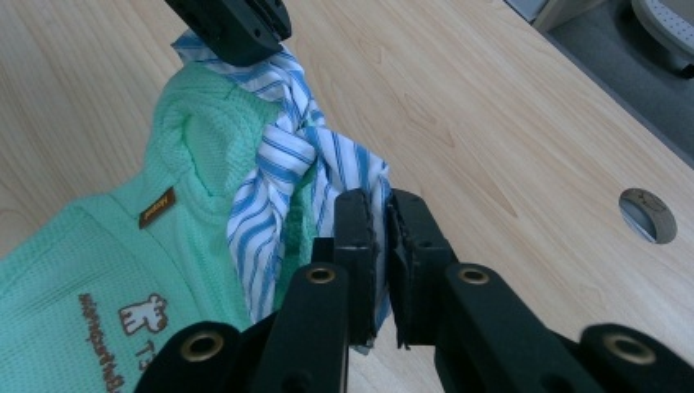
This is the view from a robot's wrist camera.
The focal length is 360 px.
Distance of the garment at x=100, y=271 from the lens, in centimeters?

The picture puts the garment at x=100, y=271 at a depth of 20.2cm.

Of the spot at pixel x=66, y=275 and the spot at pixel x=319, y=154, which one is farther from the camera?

When the spot at pixel x=319, y=154 and the spot at pixel x=66, y=275 are compared by camera distance, the farther is the spot at pixel x=66, y=275.

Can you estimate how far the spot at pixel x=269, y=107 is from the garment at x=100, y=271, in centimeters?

From the garment at x=100, y=271 to the spot at pixel x=269, y=107 it is 15.0cm.

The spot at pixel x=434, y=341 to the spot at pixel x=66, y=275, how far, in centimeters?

In the real scene, the spot at pixel x=434, y=341 and the spot at pixel x=66, y=275 are separated by 21.4cm, point to point.

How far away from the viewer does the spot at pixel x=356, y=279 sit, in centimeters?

In this image, the depth of the spot at pixel x=356, y=279 is roughly 7.4cm.

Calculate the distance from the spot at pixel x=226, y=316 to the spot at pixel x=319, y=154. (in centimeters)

From the spot at pixel x=226, y=316 to the spot at pixel x=319, y=154 it is 13.7cm.

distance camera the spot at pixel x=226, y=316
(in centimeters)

The spot at pixel x=226, y=316 sits 19.6cm from the camera.

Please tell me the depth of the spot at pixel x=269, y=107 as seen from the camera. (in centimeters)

Looking through the camera, the spot at pixel x=269, y=107 is about 13.6cm away.

